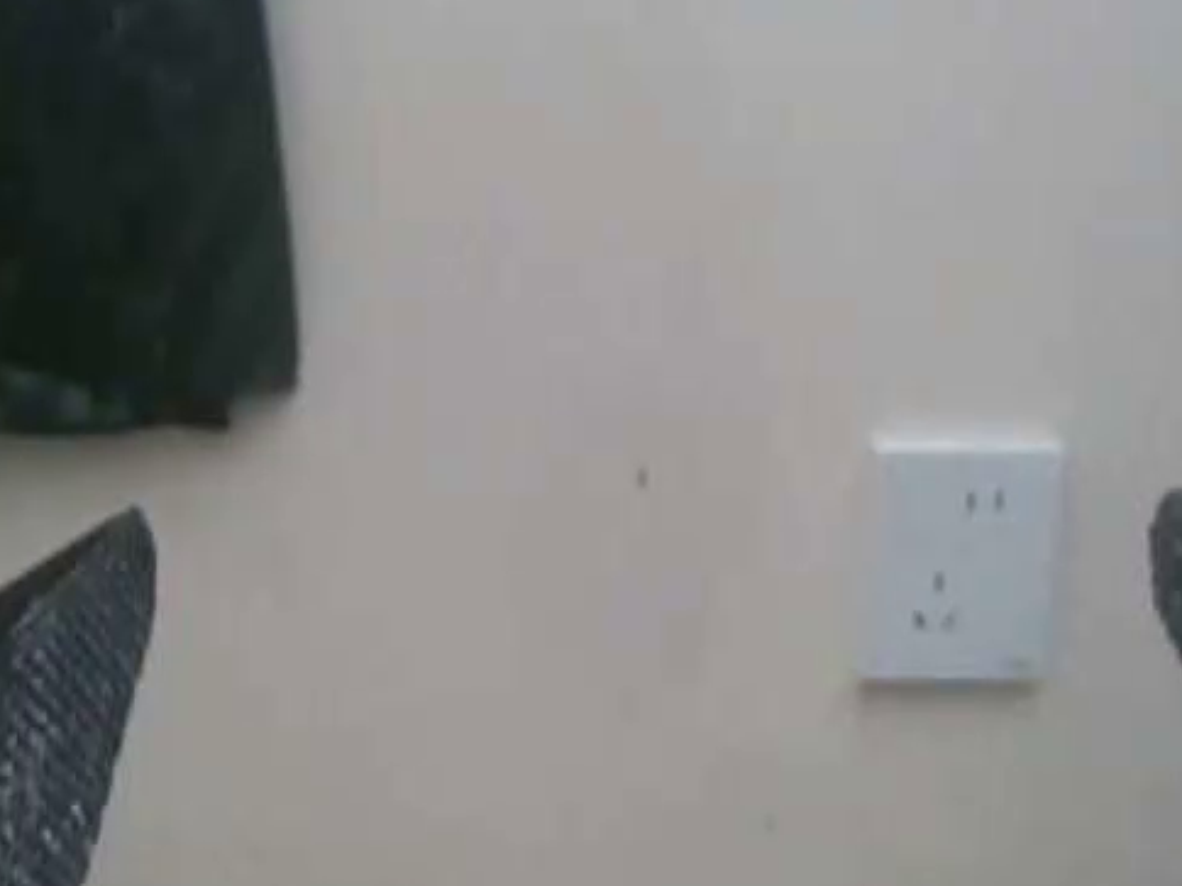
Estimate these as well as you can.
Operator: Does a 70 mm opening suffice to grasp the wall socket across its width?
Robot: no
